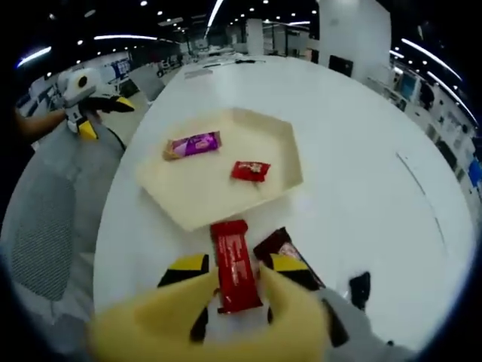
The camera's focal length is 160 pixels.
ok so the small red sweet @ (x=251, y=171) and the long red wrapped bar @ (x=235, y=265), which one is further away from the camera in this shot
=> The small red sweet, I'd say.
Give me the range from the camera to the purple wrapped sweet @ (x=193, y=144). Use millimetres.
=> The camera is 216 millimetres from the purple wrapped sweet @ (x=193, y=144).
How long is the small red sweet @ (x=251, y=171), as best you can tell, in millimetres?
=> I make the small red sweet @ (x=251, y=171) about 40 millimetres.
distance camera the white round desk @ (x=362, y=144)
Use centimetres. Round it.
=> Approximately 23 centimetres.
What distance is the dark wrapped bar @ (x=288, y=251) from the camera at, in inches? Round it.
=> Roughly 5 inches from the viewpoint.
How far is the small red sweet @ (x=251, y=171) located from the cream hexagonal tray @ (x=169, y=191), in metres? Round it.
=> That's roughly 0.10 metres.
